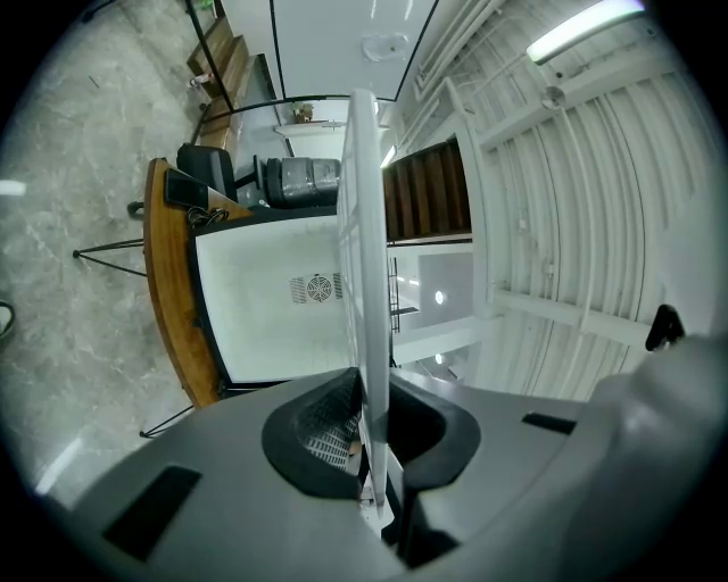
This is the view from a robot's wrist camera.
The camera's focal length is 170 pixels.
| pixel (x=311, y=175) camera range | 2.071 m |
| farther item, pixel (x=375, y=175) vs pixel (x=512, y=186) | pixel (x=512, y=186) |
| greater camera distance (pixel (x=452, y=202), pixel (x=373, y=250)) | pixel (x=452, y=202) |
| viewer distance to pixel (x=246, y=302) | 0.492 m |
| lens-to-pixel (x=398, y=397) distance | 0.077 m |
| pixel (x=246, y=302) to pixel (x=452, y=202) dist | 2.334 m |
